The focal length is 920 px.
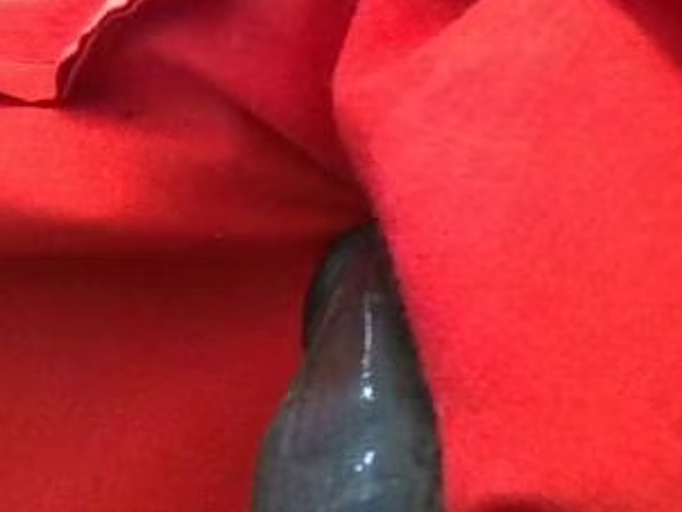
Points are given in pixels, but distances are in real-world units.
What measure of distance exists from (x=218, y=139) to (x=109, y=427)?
0.037m

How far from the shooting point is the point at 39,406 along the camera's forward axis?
4.07 inches

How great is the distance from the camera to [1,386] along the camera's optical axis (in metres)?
0.104

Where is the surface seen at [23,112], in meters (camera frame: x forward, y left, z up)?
(0.087, 0.030, 0.014)

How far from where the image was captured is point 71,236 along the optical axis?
0.284 ft

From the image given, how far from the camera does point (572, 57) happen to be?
0.205ft

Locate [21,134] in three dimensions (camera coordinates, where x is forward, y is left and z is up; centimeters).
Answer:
(8.6, 3.0, 1.1)

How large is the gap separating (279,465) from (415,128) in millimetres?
25

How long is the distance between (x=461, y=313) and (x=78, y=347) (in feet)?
0.183

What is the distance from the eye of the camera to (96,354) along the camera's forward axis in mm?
100

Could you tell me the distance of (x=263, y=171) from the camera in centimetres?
8.6

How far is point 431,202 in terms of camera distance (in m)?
0.063

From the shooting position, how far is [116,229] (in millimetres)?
86

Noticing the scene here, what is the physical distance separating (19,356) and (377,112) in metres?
0.056

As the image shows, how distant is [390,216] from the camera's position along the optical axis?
6.4 centimetres

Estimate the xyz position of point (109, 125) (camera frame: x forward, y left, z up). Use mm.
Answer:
(86, 22, 12)
